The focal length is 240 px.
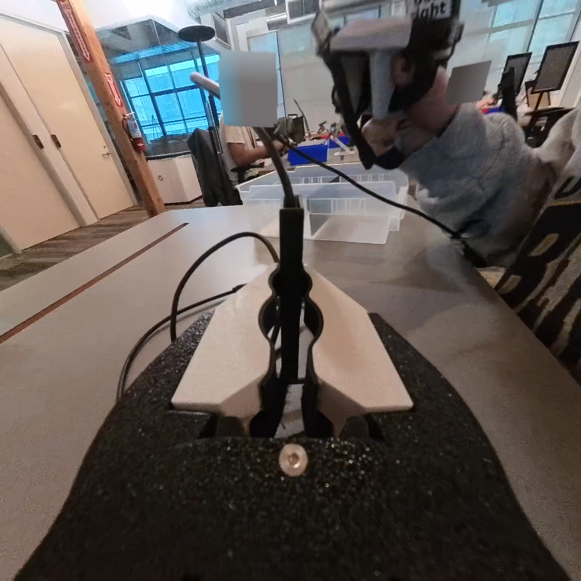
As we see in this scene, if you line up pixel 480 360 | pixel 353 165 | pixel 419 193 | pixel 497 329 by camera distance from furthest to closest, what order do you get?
pixel 353 165, pixel 419 193, pixel 497 329, pixel 480 360

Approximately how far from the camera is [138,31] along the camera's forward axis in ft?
13.035

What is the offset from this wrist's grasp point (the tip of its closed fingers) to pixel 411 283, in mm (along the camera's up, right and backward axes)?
(-7, 153, -156)

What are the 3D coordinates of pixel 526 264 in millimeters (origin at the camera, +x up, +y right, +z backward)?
(27, 245, -253)

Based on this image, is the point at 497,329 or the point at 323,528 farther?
the point at 497,329

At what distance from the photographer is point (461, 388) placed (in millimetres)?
186

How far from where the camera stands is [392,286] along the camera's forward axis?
307 millimetres

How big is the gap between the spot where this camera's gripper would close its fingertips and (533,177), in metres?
0.307

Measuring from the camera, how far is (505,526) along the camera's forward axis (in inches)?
1.75

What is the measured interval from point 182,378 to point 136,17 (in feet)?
18.130

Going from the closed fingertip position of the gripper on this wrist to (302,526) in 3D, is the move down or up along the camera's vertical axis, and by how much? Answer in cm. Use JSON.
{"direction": "down", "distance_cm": 5.5}

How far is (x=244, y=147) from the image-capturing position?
6.161ft

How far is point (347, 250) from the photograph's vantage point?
40.9 cm

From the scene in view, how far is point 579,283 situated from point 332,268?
240 millimetres

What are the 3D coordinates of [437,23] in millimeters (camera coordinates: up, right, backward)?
(192, 106, -175)

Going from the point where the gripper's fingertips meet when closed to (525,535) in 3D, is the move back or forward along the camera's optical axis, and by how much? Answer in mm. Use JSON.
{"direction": "back", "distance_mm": 109}

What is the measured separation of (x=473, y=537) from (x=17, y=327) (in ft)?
1.603

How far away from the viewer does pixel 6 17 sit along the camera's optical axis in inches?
113.62

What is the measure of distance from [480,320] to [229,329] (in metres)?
0.263

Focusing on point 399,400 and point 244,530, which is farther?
point 399,400

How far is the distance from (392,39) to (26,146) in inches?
189.45

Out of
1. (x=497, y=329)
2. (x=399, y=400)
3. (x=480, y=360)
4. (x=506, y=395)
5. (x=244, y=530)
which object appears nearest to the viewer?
(x=244, y=530)

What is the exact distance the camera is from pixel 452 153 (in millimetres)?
250

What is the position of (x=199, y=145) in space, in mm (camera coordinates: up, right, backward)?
(1160, -728, -1952)

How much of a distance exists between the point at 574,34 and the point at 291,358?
8.527m

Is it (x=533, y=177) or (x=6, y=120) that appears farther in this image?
(x=6, y=120)

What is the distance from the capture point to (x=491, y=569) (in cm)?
3.8
